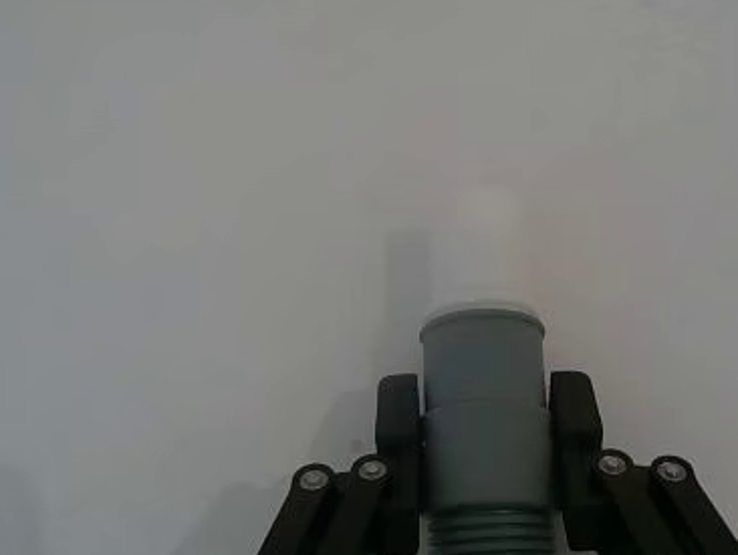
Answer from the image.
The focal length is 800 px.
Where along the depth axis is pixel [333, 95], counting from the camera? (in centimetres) approx. 23.7 cm
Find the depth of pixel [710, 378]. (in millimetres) approx. 180 mm
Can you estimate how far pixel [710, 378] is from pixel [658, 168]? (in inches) approx. 2.4 in
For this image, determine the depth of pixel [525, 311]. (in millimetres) approx. 169 mm
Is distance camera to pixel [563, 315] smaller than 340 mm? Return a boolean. true
